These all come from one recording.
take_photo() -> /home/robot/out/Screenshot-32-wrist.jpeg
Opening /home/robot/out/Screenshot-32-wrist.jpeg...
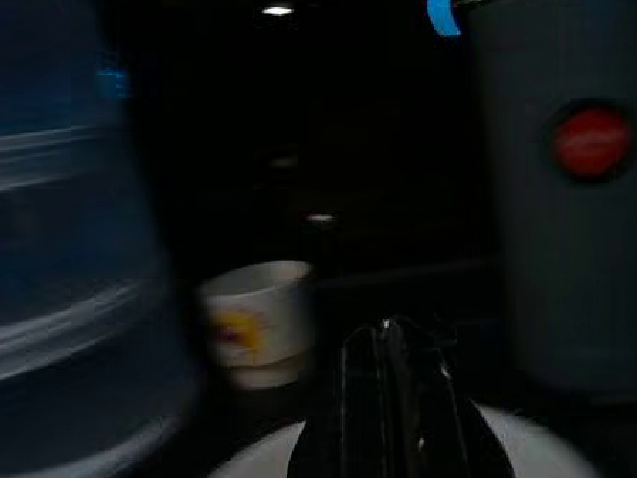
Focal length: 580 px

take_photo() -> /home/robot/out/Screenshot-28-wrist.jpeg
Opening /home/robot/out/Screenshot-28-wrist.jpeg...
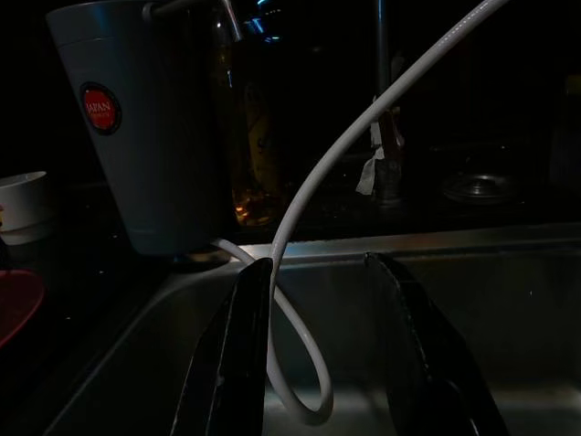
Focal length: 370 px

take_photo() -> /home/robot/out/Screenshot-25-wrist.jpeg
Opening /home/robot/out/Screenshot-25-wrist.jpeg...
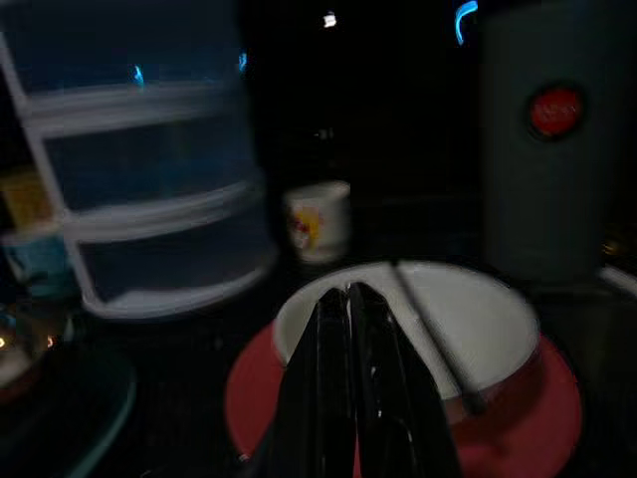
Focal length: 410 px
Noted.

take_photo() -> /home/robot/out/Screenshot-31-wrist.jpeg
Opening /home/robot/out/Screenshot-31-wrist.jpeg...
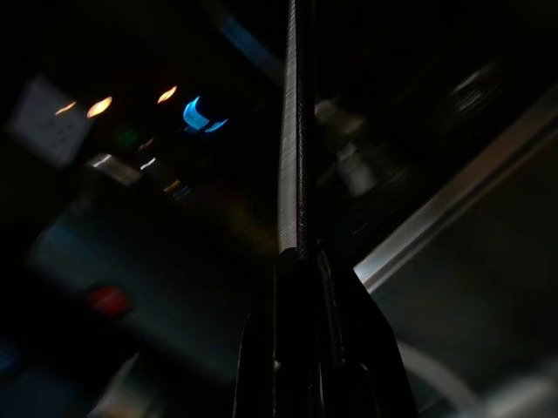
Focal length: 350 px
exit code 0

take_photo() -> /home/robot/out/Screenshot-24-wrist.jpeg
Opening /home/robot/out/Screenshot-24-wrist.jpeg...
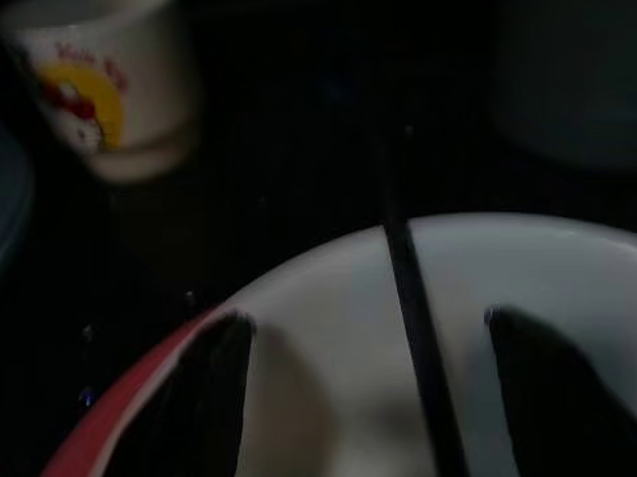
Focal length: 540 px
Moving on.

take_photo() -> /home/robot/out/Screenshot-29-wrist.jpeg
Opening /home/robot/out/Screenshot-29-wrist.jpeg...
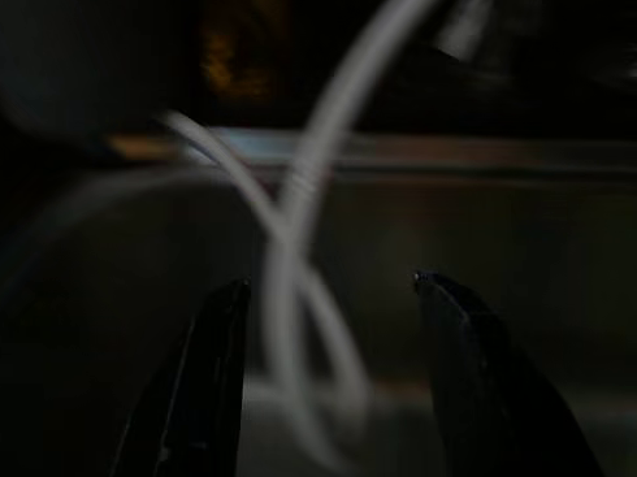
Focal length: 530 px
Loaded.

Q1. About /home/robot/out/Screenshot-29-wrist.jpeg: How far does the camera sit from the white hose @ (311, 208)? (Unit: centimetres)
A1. The white hose @ (311, 208) sits about 19 cm away.

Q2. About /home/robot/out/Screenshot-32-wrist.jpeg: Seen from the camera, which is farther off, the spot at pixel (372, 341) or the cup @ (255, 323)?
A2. That would be the cup @ (255, 323).

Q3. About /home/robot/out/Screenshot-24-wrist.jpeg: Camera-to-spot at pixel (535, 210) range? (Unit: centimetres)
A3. The camera is 24 cm from the spot at pixel (535, 210).

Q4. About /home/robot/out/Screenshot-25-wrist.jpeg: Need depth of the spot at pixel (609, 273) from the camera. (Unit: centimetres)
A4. Estimated at 42 cm.

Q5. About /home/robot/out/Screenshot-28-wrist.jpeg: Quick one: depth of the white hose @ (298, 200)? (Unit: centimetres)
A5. That's 29 cm.

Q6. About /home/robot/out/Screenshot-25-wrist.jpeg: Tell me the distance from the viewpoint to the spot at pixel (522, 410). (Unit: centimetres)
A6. The depth is 23 cm.

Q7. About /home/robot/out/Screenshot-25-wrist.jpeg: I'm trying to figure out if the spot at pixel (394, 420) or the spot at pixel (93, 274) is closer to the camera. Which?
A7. The spot at pixel (394, 420) sits closer.

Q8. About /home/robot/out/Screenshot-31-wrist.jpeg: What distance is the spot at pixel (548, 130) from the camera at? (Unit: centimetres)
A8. I'd say 28 cm.

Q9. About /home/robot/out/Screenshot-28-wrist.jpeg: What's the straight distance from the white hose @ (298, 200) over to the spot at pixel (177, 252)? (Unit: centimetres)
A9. That's roughly 18 cm.

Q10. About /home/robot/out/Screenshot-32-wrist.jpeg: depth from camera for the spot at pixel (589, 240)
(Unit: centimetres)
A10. Estimated at 32 cm.

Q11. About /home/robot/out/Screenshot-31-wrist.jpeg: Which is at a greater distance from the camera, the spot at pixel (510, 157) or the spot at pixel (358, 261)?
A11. The spot at pixel (358, 261) is further away.

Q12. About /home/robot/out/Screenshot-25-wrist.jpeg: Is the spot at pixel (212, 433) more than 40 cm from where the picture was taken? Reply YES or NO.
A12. NO

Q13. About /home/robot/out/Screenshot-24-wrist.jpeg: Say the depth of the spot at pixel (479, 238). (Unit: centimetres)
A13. Maybe 13 cm.

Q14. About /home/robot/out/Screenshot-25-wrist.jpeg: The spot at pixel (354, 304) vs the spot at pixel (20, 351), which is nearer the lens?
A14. Going with the spot at pixel (354, 304).

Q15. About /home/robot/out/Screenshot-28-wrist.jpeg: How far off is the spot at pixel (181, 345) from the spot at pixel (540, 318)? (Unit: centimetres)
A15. Roughly 37 cm.

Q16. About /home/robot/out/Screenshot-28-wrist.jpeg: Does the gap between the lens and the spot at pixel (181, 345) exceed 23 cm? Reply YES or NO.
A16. YES

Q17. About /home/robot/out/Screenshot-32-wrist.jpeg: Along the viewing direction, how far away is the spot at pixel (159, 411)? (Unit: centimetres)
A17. Roughly 42 cm from the viewpoint.

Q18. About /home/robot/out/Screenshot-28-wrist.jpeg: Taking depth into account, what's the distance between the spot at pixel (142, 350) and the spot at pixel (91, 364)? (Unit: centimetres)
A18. Around 6 cm, point to point.

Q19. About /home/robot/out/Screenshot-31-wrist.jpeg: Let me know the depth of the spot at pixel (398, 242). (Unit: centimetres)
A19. The spot at pixel (398, 242) sits about 33 cm away.

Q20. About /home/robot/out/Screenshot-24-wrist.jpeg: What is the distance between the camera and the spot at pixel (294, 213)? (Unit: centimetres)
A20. Maybe 26 cm.

